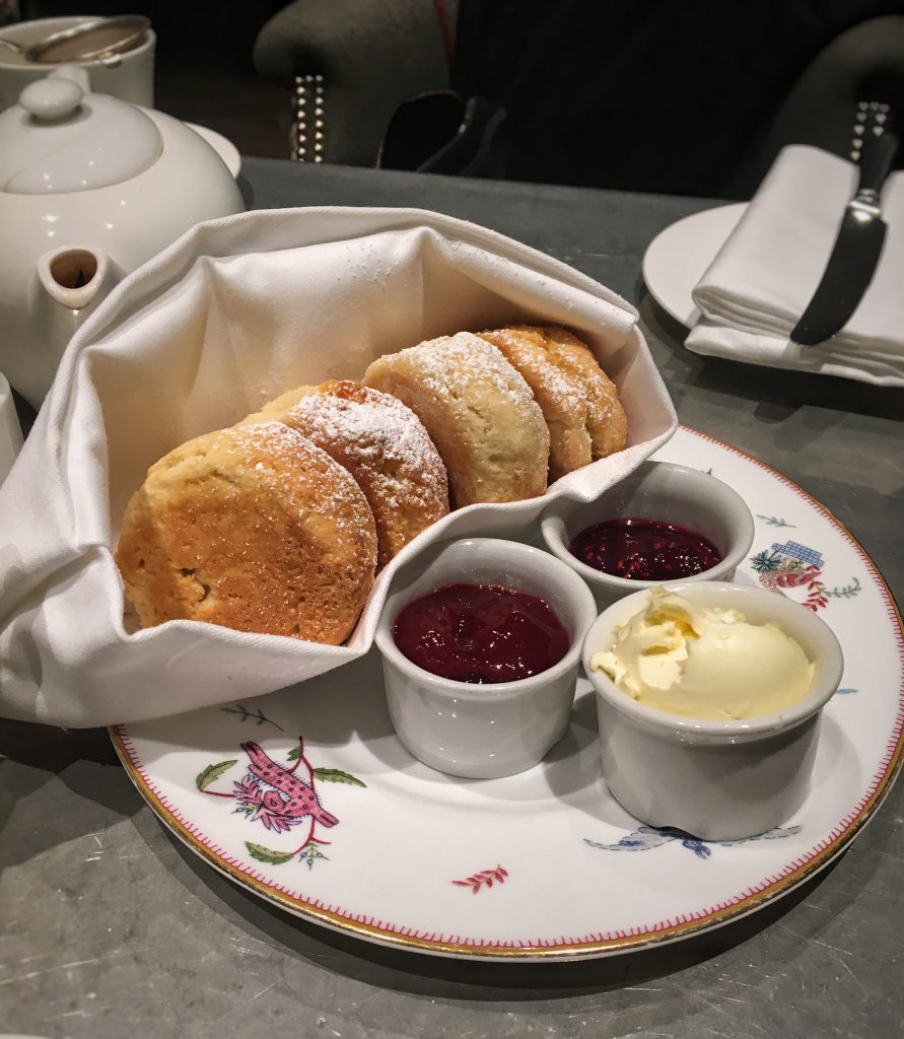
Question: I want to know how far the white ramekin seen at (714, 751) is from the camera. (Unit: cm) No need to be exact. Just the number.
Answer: 40

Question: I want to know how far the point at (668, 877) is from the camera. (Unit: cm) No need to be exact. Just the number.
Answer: 40

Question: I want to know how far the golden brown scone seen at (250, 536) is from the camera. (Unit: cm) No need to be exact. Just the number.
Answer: 43

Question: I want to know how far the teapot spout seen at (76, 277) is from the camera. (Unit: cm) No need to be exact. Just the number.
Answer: 50

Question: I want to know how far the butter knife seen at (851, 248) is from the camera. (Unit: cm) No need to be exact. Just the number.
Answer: 63

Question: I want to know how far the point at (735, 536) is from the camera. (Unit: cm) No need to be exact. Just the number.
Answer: 47

